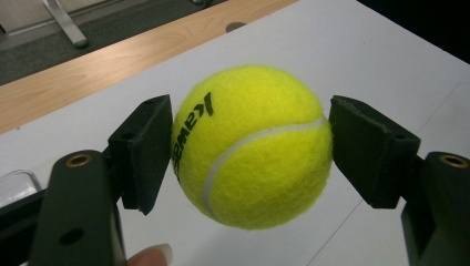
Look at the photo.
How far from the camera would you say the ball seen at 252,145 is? Its depth is about 6.6 cm.
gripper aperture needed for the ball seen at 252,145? About 5.4 cm.
